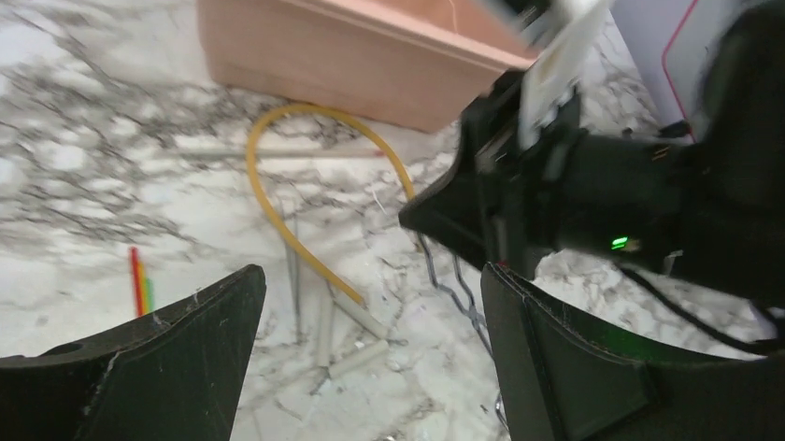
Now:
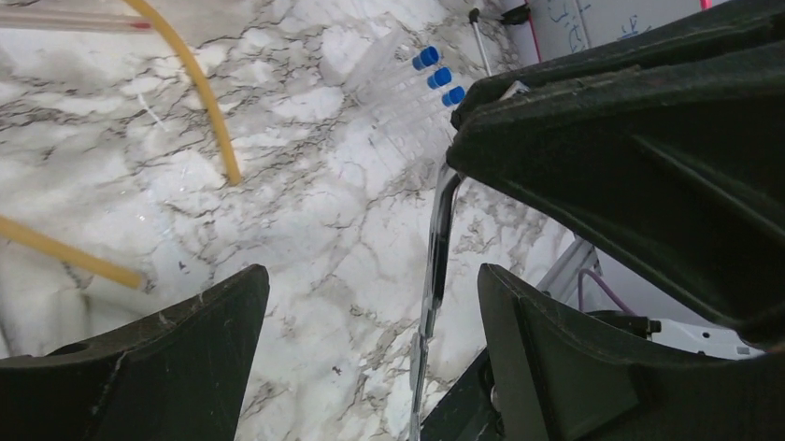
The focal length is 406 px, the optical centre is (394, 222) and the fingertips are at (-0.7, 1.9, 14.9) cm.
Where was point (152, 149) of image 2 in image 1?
[376, 224]
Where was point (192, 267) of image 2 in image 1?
[389, 301]
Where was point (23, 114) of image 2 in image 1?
[319, 200]
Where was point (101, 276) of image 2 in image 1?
[344, 292]
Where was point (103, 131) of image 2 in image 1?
[353, 211]
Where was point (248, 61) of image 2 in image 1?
[436, 172]
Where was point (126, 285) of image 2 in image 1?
[355, 301]
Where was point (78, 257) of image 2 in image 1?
[334, 279]
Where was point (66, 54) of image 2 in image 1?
[343, 170]
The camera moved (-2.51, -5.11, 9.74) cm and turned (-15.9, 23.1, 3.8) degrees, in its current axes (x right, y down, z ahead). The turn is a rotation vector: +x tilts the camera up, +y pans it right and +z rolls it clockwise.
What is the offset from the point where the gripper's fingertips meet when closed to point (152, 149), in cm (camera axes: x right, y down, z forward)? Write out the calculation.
Match in image 1: (376, 224)
Lens distortion: small
Without the rotation = (376, 224) rotated by (15.9, -23.1, -3.8) degrees = (190, 108)
Parallax in y = 108 - 149 = -41 px
Pixels from centre = 108 - 222 = -114 px
Depth = (focal length * move down - pixels from centre * move ahead) / parallax = (406 * (-5.11) - (-114) * 9.74) / (-41) = (-2074.66 - (-1110.36)) / (-41) = -964.3 / (-41) = 23.5 cm
Right of the camera: about -14.2 cm
Down from the camera: about -4.2 cm
Offset = (right, down, depth) - fingertips = (-14.2, -4.2, 23.5) - (-0.7, 1.9, 14.9) = (-13.5, -6.1, 8.6) cm
Between the fingers? no
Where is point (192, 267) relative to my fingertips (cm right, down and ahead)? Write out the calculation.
Match in image 1: (389, 301)
Lens distortion: small
Without the rotation = (389, 301) rotated by (15.9, -23.1, -3.8) degrees = (217, 194)
Parallax in y = 194 - 267 = -73 px
Pixels from centre = 194 - 222 = -28 px
Depth = (focal length * move down - pixels from centre * move ahead) / parallax = (406 * (-5.11) - (-28) * 9.74) / (-73) = (-2074.66 - (-272.72)) / (-73) = -1801.94 / (-73) = 24.7 cm
Right of the camera = (x - centre x) * depth / focal length = (192 - 394) * 24.7 / 406 = -12.3 cm
Down from the camera = (y - centre y) * depth / focal length = (267 - 222) * 24.7 / 406 = 2.7 cm
Offset = (right, down, depth) - fingertips = (-12.3, 2.7, 24.7) - (-0.7, 1.9, 14.9) = (-11.6, 0.8, 9.8) cm
Between the fingers? no
